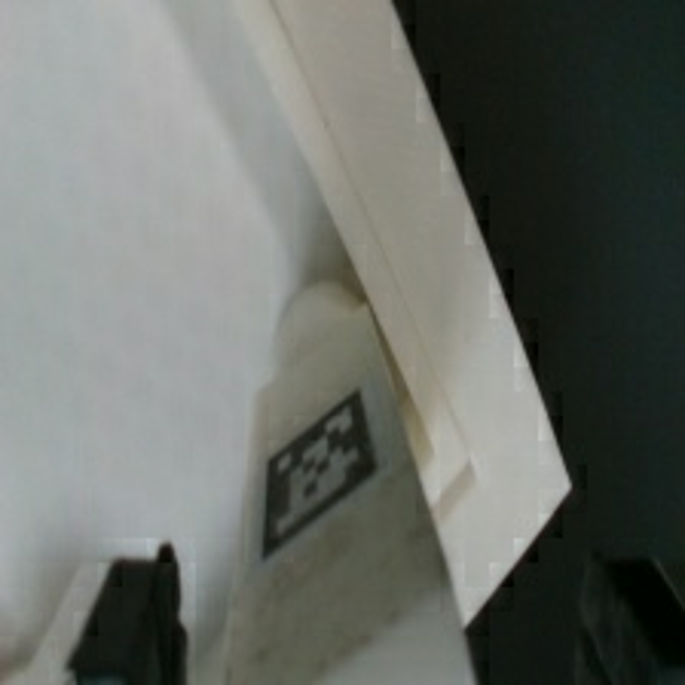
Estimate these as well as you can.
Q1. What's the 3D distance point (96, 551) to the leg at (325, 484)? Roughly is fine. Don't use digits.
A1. one hundred millimetres

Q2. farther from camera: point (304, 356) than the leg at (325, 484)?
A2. yep

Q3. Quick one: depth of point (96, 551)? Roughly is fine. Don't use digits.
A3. one hundred forty-four millimetres

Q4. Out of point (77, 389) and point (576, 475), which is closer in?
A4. point (77, 389)

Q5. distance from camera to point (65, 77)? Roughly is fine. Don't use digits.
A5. one hundred twenty-one millimetres

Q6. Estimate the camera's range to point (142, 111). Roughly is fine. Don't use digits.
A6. one hundred twenty-five millimetres

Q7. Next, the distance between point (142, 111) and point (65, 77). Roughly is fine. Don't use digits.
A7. nineteen millimetres

